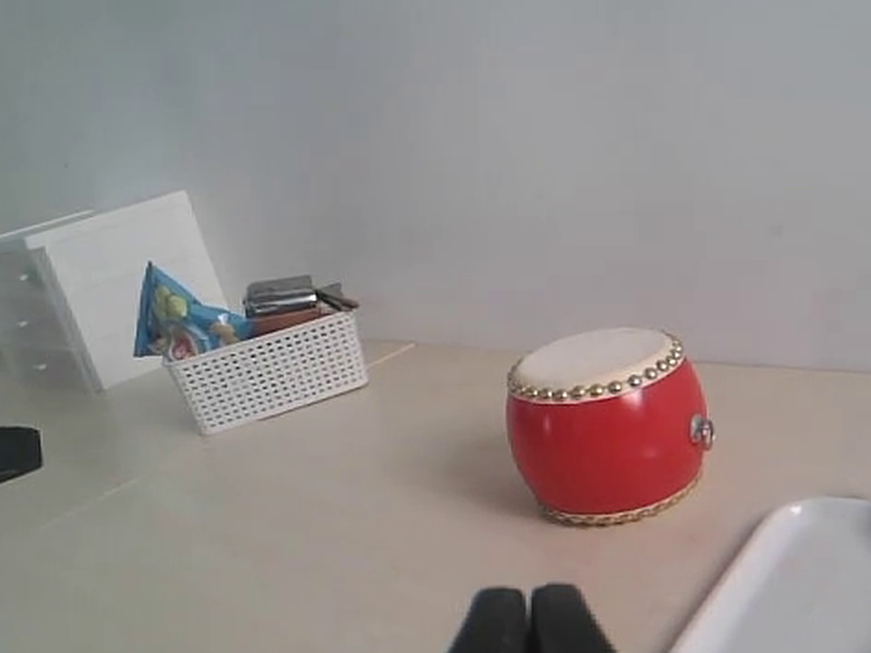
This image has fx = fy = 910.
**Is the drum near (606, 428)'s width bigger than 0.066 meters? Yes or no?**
yes

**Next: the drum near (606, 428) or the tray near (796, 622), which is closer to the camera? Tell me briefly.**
The tray is closest.

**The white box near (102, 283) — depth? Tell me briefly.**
Roughly 1.321 meters.

